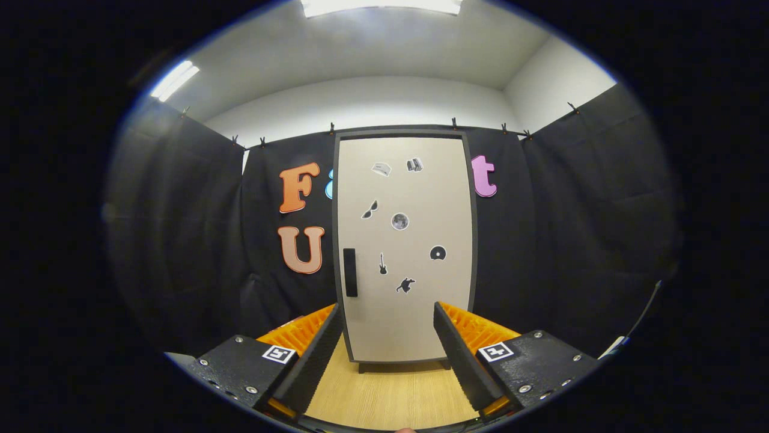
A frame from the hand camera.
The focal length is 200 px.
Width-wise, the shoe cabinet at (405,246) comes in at 350 millimeters.
